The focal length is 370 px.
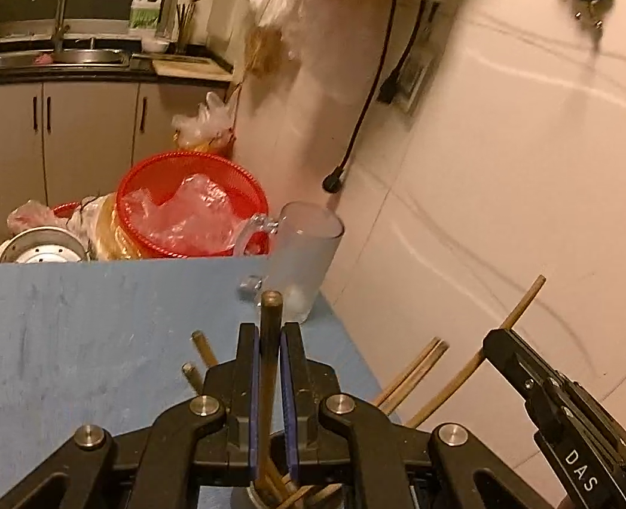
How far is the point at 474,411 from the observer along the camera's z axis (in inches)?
17.49

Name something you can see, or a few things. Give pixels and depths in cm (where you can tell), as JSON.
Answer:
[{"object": "white wall", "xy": [563, 128], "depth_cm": 32.6}, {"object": "sink", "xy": [73, 60], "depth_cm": 105.2}, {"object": "blue-covered table", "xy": [25, 368], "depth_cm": 29.3}, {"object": "red basket", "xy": [192, 203], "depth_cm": 70.8}, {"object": "frosted glass mug", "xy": [303, 257]}]

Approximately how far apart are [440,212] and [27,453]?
0.581 meters

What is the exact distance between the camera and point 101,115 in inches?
43.38

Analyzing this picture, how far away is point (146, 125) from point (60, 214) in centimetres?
61.3

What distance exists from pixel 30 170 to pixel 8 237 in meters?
0.368

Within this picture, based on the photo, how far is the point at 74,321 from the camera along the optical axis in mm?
369

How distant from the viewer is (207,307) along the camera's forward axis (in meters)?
0.469

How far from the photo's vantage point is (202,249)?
0.684 metres

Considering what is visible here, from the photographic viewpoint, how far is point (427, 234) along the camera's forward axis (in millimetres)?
527

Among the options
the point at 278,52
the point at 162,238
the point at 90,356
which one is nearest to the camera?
the point at 90,356

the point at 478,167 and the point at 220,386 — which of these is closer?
the point at 220,386

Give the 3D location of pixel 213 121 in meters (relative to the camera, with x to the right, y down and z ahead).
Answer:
(-0.310, -0.425, 1.090)

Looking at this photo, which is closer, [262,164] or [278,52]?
[278,52]

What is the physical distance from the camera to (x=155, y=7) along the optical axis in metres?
1.352

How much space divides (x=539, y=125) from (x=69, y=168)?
1467 millimetres

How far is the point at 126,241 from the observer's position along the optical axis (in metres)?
0.670

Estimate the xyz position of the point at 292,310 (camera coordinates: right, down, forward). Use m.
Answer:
(-0.027, 0.076, 0.490)
